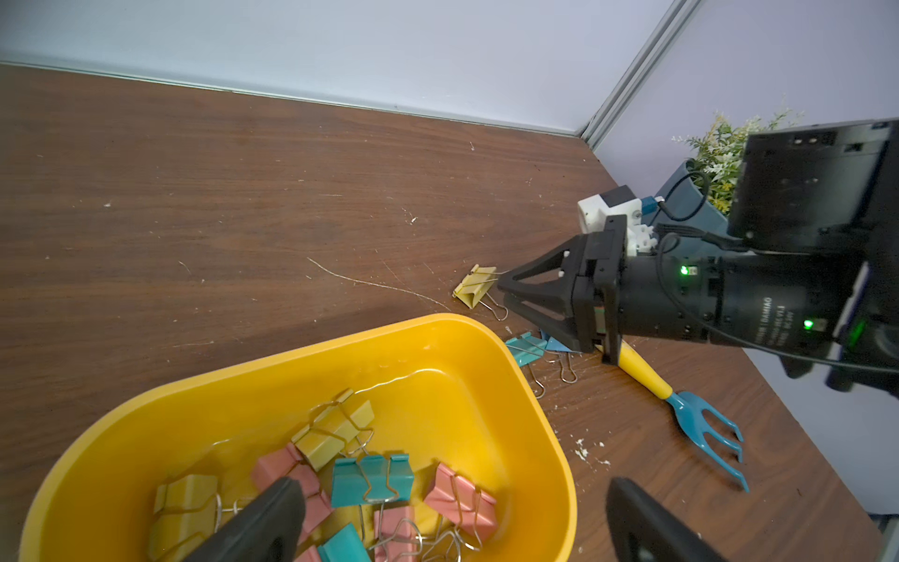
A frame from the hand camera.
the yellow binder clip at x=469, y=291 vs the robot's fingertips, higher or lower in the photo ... higher
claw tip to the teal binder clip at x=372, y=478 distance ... 13.3 cm
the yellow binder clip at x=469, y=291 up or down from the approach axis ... down
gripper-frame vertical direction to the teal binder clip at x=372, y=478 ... down
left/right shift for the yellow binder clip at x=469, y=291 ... right by 2.1 cm
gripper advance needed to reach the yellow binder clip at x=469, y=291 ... 23.7 cm
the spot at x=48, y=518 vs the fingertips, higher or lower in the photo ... lower
